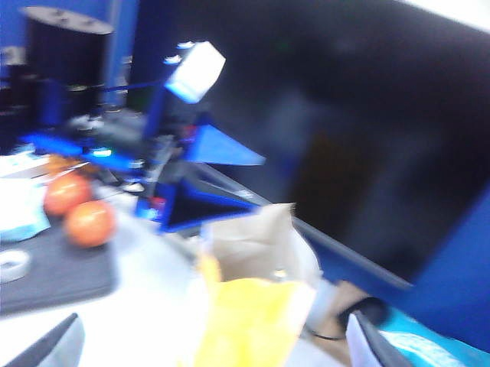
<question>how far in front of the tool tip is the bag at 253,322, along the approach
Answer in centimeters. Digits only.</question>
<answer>15.5</answer>
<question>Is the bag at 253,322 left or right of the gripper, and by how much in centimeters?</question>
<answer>right 0.9</answer>
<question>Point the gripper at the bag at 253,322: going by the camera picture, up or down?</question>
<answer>down</answer>
